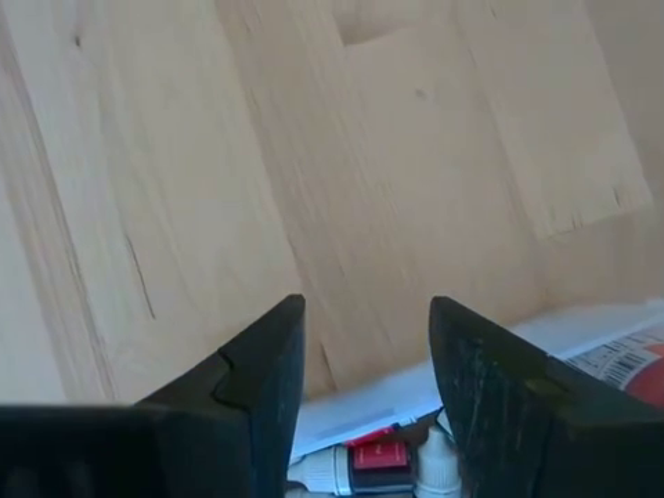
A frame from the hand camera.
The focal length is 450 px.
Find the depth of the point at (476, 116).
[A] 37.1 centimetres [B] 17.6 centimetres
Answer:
B
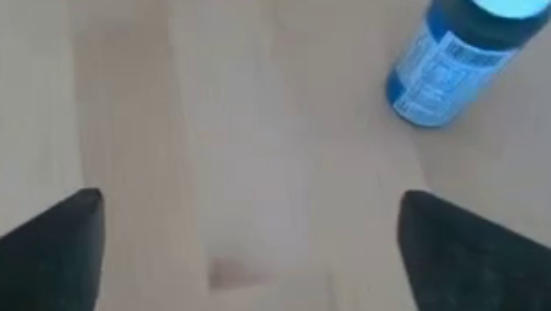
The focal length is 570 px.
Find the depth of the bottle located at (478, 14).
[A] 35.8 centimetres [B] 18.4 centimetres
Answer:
B
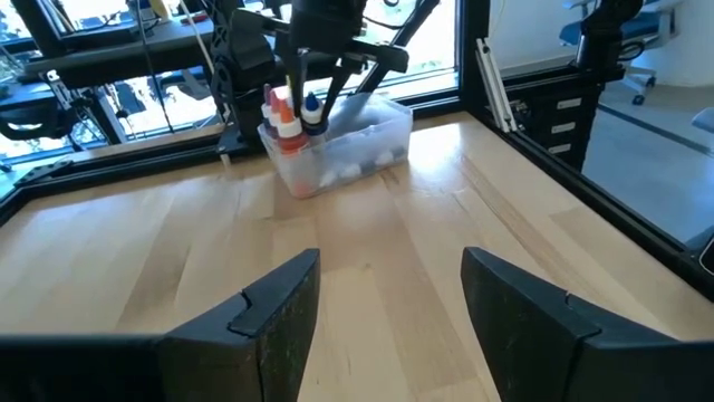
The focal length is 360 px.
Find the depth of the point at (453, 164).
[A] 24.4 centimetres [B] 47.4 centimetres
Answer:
B
